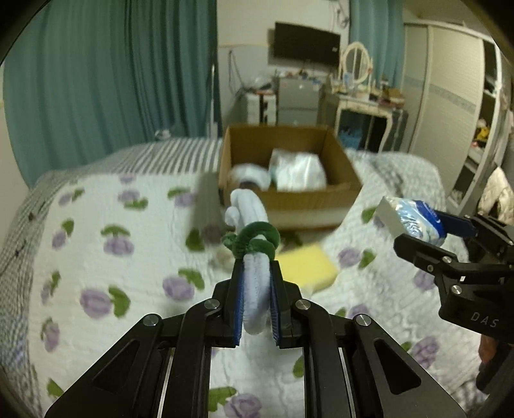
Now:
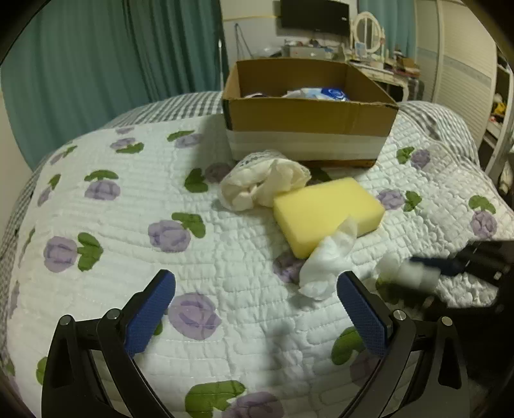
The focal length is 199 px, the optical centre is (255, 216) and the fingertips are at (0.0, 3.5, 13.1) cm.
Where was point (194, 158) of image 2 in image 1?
[192, 218]
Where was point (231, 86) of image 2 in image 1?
[224, 158]
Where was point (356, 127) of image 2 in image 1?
[323, 204]
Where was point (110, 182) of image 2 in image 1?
[124, 239]
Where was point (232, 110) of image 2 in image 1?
[225, 195]
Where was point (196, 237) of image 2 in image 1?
[198, 289]
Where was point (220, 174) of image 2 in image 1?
[213, 237]
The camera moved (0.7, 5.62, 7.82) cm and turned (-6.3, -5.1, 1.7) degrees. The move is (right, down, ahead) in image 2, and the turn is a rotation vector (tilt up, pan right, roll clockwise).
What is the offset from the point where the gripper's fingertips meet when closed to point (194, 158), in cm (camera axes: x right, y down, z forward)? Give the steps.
Match in image 1: (192, 218)
Lens distortion: too large to triangulate
Depth ≈ 27.9 cm
Right of the camera ≈ -9.1 cm
Down from the camera ≈ -8.7 cm
Offset = (right, down, depth) - fingertips = (-9.1, -8.7, 27.9) - (0.0, 3.5, 13.1) = (-9.1, -12.2, 14.8) cm
Between the fingers? no
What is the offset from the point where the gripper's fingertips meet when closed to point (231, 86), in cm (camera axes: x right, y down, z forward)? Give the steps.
Match in image 1: (224, 158)
Lens distortion: too large to triangulate
Depth ≈ 22.3 cm
Right of the camera ≈ -3.2 cm
Down from the camera ≈ -17.3 cm
Offset = (right, down, depth) - fingertips = (-3.2, -17.3, 22.3) - (0.0, 3.5, 13.1) = (-3.2, -20.8, 9.2) cm
Between the fingers? no
